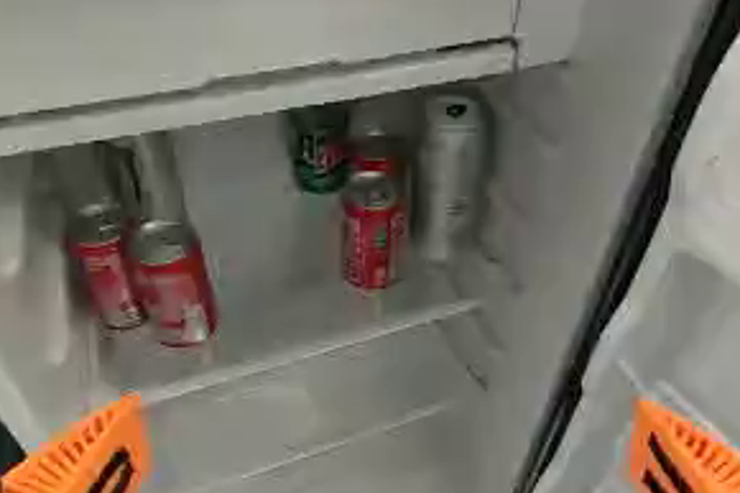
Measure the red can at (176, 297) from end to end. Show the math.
True size ≈ 10.7 cm
Endpoints: (156, 219), (189, 343)
Size in the image = √((189 − 156)² + (343 − 219)²) = 128 px
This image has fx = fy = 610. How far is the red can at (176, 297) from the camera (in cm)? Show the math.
Depth = focal length × true size ÷ size in the image = 610 × 10.7 ÷ 128 = 51.0 cm
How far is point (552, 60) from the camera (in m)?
0.435
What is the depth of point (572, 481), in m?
0.501
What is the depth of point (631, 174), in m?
0.407
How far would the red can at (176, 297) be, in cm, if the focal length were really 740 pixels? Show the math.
Depth = focal length × true size ÷ size in the image = 740 × 10.7 ÷ 128 = 61.9 cm
